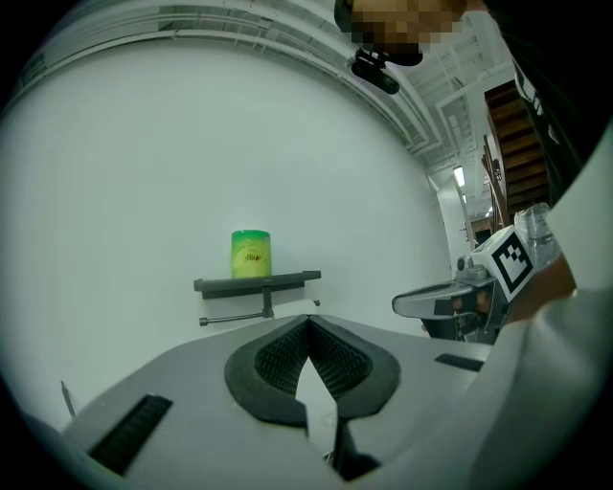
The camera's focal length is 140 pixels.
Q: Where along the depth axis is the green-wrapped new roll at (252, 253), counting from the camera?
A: About 288 mm
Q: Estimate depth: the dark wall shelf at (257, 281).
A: About 277 mm
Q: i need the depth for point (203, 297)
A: About 291 mm
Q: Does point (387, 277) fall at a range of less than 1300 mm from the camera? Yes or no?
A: Yes
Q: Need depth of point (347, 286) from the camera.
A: About 533 mm
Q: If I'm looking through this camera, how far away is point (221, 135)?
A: About 370 mm
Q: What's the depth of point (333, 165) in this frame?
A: About 621 mm
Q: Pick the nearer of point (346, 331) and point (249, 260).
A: Point (346, 331)
